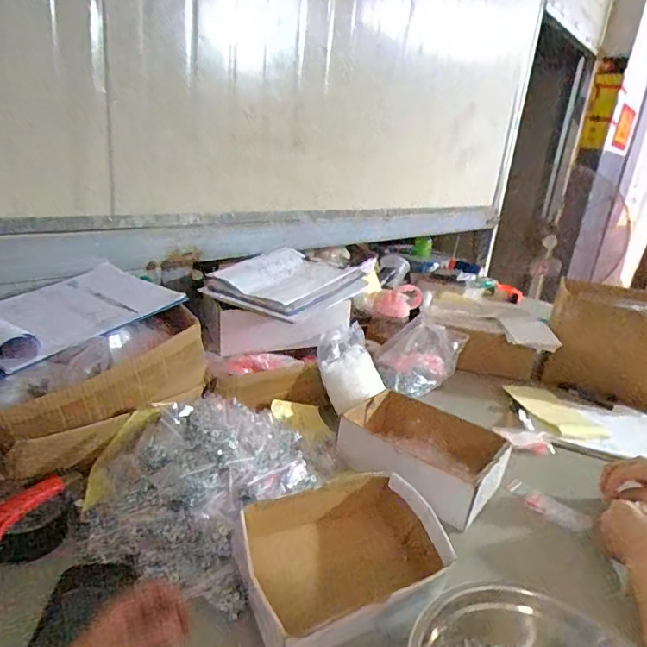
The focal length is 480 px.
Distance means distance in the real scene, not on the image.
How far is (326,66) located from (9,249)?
0.933 m

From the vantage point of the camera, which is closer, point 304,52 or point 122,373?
point 122,373

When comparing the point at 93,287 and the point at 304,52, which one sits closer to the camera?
the point at 93,287

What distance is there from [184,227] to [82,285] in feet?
0.952

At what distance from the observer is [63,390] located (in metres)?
0.662

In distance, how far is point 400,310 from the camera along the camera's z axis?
1396 millimetres

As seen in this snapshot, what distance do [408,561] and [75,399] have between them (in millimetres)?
512

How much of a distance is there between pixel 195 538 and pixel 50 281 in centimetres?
56.1

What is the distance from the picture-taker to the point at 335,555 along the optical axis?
0.671 metres

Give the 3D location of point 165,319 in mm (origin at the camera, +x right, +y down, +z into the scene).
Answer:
(-268, -7, 814)

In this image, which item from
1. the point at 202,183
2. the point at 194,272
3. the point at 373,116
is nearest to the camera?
the point at 194,272

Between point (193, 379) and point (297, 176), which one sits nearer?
point (193, 379)

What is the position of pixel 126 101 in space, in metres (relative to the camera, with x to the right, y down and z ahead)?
(-0.421, -0.475, 1.030)

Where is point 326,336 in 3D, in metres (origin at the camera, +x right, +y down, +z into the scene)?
(0.006, 0.027, 1.036)

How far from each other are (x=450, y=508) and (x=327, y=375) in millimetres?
347

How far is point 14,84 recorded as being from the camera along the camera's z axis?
22.05 inches

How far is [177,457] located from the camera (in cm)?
67.3

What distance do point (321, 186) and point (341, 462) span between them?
1.001m

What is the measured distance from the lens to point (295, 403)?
979 mm

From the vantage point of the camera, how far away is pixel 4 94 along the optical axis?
565 millimetres

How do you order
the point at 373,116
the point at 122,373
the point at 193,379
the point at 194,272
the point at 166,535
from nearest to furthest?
the point at 166,535
the point at 122,373
the point at 193,379
the point at 194,272
the point at 373,116

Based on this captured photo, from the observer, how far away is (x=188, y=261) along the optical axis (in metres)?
1.122

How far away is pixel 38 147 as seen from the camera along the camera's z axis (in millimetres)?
708
